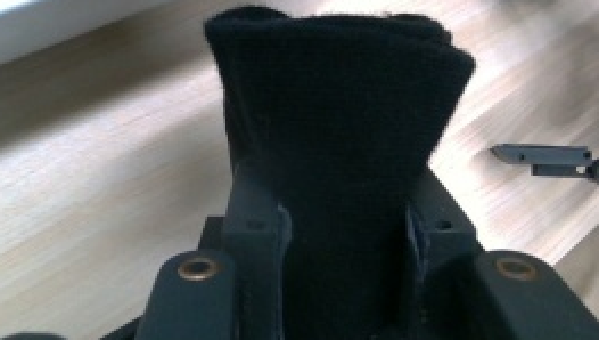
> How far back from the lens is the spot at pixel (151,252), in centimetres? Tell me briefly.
Somewhere near 17.6 cm.
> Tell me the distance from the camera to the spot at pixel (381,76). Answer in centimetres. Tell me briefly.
Maybe 7.7 cm.
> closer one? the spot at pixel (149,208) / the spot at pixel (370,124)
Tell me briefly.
The nearer one is the spot at pixel (370,124).
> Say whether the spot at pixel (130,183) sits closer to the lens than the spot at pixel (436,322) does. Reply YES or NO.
NO
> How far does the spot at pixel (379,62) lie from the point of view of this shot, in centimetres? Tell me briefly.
The camera is 7.6 cm from the spot at pixel (379,62).
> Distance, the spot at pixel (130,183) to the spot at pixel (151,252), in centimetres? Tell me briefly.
Around 2.6 cm.
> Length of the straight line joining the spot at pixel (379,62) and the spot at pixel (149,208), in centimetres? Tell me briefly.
They're about 12.3 cm apart.
